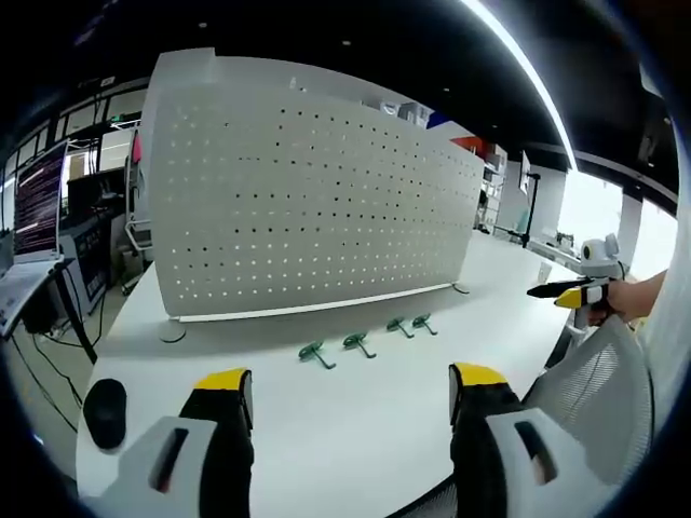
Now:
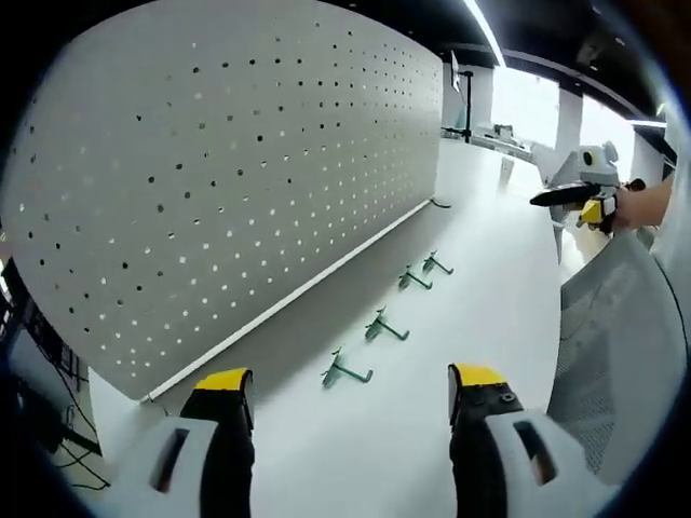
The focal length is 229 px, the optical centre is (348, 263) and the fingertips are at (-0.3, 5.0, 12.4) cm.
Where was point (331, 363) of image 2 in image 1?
[310, 350]
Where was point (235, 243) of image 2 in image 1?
[271, 253]
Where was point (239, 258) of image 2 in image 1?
[270, 264]
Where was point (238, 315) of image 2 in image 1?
[255, 300]
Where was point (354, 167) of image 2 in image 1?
[383, 236]
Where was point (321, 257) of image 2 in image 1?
[327, 291]
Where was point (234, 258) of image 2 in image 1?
[267, 262]
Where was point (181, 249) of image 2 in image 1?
[238, 241]
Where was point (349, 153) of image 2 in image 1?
[380, 224]
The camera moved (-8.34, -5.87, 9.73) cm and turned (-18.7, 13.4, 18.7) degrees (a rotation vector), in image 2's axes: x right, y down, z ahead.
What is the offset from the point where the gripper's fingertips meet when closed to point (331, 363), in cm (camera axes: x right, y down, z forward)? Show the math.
Same point in image 1: (310, 350)
Lens distortion: small
Without the rotation = (310, 350) rotated by (18.7, -13.4, -18.7) degrees = (276, 291)
Shift in y = 291 - 363 = -72 px
Pixels from centre = 291 - 263 = 28 px
Depth = (focal length * move down - pixels from centre * move ahead) / shift = (229 * (-5.87) - 28 * 9.73) / (-72) = (-1344.23 - 272.44) / (-72) = -1616.67 / (-72) = 22.5 cm
Right of the camera ≈ -1.8 cm
Down from the camera ≈ 10.4 cm
Offset = (right, down, depth) - fingertips = (-1.8, 10.4, 22.5) - (-0.3, 5.0, 12.4) = (-1.5, 5.4, 10.1) cm
Between the fingers? no
